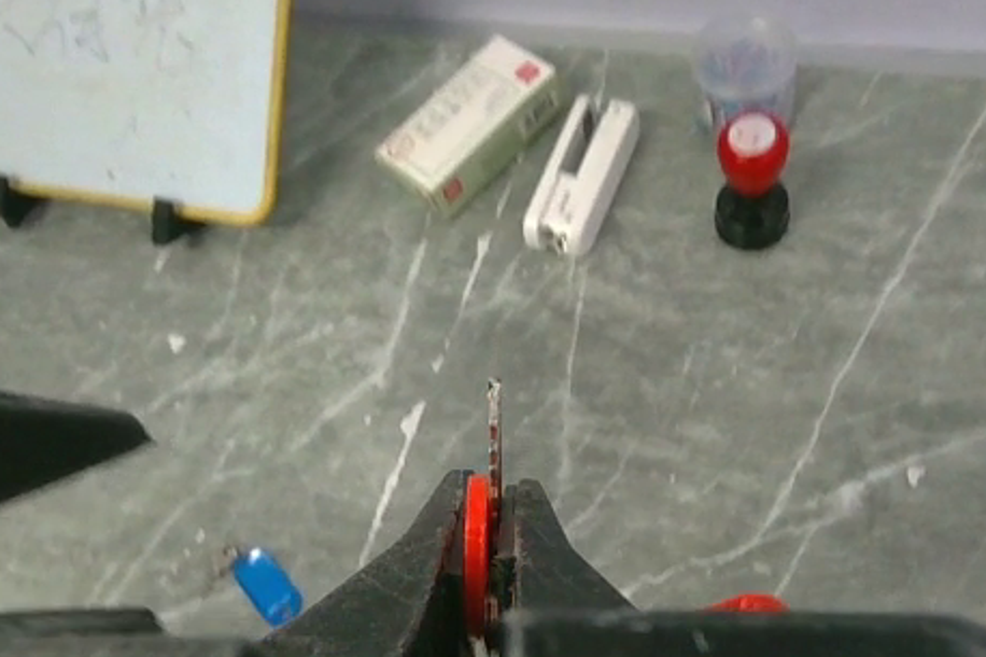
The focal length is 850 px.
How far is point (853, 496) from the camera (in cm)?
40.7
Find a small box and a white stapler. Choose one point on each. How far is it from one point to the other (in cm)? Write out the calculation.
Small box: pixel (494, 106), depth ≈ 51.6 cm
White stapler: pixel (593, 149), depth ≈ 49.6 cm
Gap in the image plane ≈ 6.7 cm
Depth gap = 51.6 - 49.6 = 2.0 cm
Straight-line distance = √(gap in the image plane² + depth gap²) = √(6.7² + 2.0²) = 7.0 cm
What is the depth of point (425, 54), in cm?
60.4
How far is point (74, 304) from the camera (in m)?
0.574
